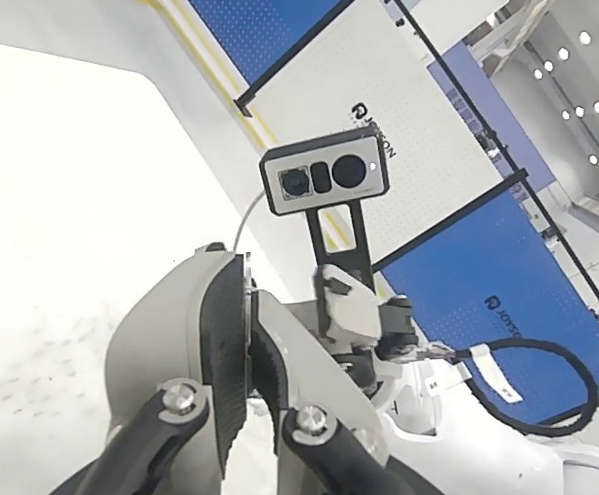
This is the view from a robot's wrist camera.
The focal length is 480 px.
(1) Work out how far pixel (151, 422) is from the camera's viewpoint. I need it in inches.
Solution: 3.0 inches
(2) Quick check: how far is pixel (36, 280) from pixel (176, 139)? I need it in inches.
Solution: 14.7 inches
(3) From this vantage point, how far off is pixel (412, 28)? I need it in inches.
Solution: 112.1 inches
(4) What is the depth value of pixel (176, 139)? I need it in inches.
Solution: 26.6 inches
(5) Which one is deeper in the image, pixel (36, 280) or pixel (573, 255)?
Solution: pixel (573, 255)
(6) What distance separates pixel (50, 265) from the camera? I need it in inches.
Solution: 14.4 inches
